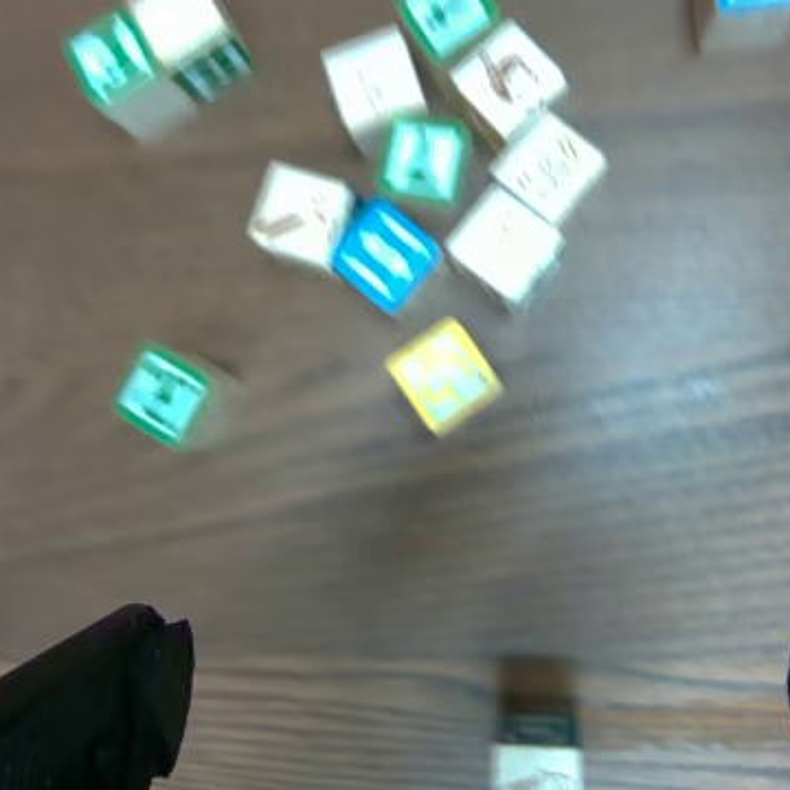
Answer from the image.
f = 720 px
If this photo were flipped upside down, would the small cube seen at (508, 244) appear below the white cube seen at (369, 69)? no
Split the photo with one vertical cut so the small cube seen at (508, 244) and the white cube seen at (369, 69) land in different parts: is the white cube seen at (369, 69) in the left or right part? left
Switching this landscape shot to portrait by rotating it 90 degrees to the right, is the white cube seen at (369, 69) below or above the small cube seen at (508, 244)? above
